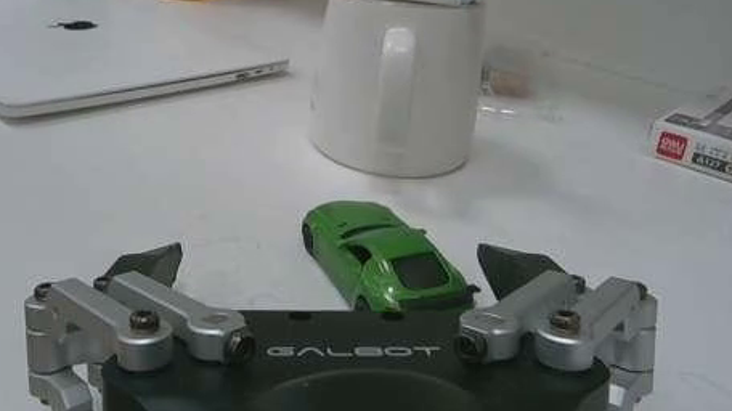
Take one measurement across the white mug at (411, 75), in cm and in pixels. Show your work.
Physical span ≈ 8.5 cm
Opposite edges: (317, 64), (478, 83)
Span in pixels = sqrt((478 - 317)^2 + (83 - 64)^2) = 162 px
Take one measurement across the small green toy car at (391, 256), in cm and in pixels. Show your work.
Physical span ≈ 3.7 cm
Opposite edges: (345, 296), (422, 230)
Span in pixels = sqrt((422 - 345)^2 + (296 - 230)^2) = 101 px
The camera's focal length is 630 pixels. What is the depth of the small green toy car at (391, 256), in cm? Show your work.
Depth = focal length * physical span / span in pixels = 630 * 3.7 / 101 = 23.1 cm
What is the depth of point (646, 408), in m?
0.190
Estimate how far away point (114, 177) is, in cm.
30.1
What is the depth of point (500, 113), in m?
0.436
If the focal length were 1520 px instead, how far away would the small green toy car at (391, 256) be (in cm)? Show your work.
Depth = focal length * physical span / span in pixels = 1520 * 3.7 / 101 = 55.7 cm
